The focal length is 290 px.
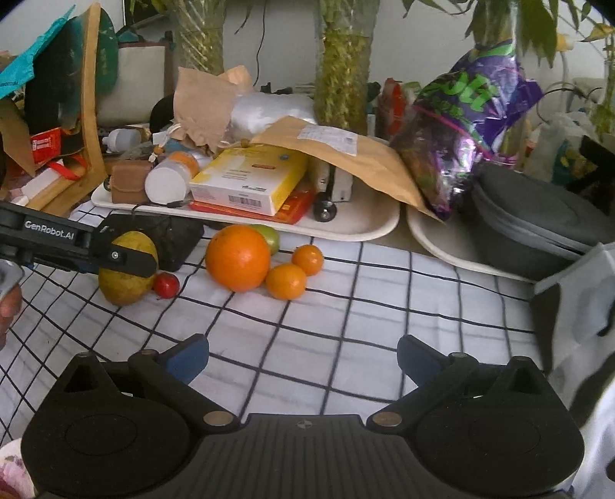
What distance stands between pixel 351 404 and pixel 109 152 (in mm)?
927

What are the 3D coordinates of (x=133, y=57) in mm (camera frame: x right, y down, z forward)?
(-521, -640, 585)

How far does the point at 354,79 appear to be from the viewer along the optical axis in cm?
30.3

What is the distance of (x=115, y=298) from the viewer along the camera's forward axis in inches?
7.57

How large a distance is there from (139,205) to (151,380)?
30.0 centimetres

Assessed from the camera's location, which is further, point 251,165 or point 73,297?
point 251,165

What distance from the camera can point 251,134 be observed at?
0.344 m

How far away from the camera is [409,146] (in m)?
0.287

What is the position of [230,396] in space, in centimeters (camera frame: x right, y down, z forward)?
(-4.8, 8.3, 16.7)

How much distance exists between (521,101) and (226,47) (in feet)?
2.973

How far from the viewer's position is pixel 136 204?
307 mm

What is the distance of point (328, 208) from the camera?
0.288 m

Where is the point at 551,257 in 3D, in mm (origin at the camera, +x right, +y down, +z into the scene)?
(211, -8, 179)

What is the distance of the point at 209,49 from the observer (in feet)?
1.090

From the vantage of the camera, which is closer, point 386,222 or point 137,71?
point 386,222

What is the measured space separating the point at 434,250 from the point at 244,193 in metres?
0.194

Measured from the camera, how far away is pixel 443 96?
229 millimetres

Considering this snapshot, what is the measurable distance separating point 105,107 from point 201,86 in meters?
0.631

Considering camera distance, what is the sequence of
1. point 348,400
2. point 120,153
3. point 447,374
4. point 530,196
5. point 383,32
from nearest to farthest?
point 447,374 < point 348,400 < point 530,196 < point 383,32 < point 120,153

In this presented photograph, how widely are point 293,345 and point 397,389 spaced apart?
0.077 m

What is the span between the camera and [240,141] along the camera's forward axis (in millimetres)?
345

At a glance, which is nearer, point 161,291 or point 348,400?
point 348,400

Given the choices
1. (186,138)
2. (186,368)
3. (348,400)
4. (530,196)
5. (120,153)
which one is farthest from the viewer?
(120,153)
